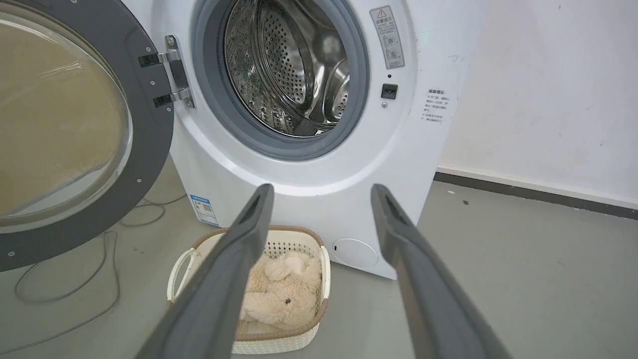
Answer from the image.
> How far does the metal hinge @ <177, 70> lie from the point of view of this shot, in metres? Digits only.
0.468
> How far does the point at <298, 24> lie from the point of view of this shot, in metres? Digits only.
0.688
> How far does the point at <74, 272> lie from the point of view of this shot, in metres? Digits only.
0.645
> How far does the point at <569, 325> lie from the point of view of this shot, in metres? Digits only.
0.537
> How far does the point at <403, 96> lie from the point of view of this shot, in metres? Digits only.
0.371
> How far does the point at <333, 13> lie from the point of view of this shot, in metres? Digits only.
0.336
